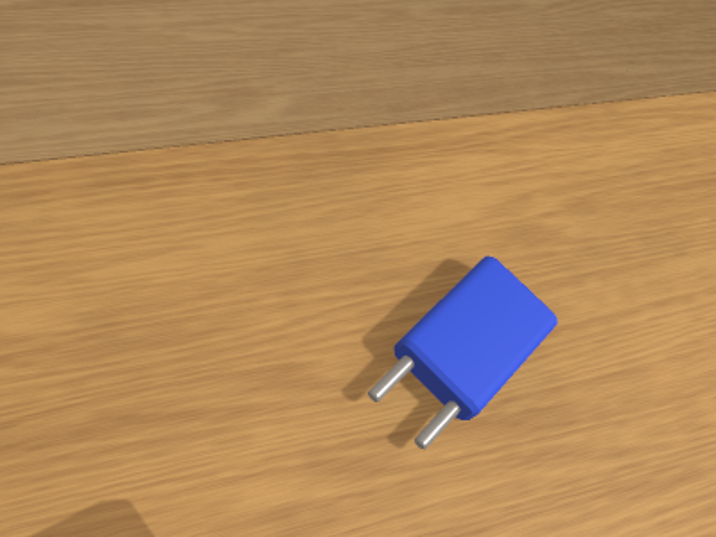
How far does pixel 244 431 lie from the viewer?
0.21m

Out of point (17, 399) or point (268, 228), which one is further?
point (268, 228)

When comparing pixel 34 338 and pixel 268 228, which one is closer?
pixel 34 338

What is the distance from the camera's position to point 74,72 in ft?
4.11

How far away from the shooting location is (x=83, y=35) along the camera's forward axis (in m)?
1.29

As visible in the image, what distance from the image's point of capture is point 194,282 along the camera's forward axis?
22.5 centimetres

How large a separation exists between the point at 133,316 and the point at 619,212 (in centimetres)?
18.0

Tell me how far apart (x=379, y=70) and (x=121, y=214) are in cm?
126.0

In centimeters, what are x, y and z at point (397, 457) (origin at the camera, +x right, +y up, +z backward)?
(1.2, -5.5, -21.8)

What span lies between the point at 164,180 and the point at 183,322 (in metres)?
0.05

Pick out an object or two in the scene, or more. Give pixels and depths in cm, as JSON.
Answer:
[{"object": "plug", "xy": [471, 343], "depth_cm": 22.5}]

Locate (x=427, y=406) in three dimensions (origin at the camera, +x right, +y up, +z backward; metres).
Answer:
(0.021, -0.042, -0.227)

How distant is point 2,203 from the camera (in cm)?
22.0

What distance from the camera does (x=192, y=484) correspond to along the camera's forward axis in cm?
19.9

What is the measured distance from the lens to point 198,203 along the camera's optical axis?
0.777 ft

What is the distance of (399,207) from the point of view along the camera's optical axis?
0.26 metres

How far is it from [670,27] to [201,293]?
5.755 ft
